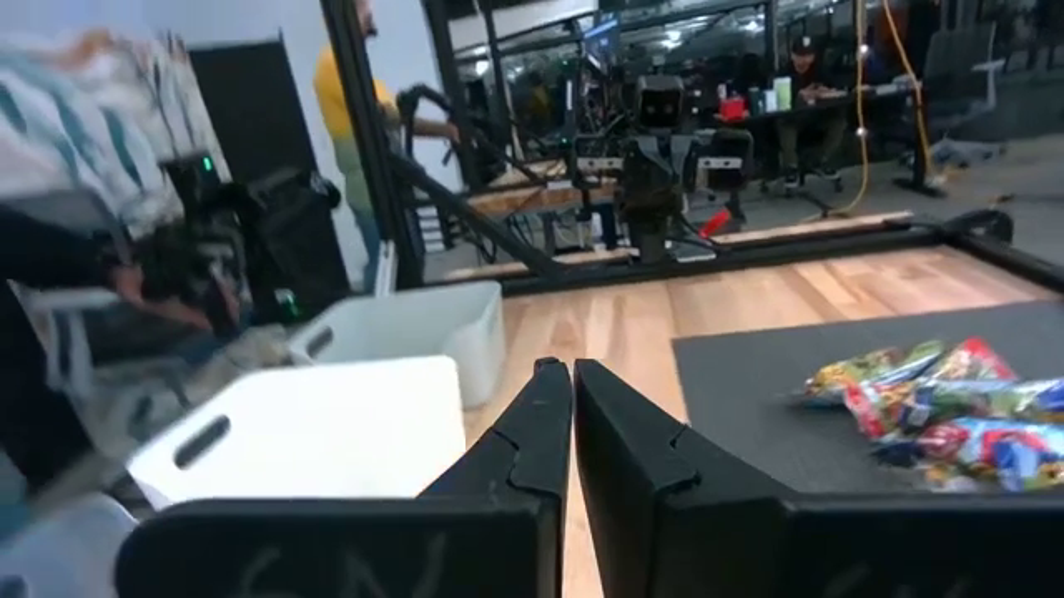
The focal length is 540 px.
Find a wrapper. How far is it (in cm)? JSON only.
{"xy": [888, 366], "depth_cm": 39.7}
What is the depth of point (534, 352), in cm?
60.4
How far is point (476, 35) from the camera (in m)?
4.75
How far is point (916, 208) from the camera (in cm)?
366.9
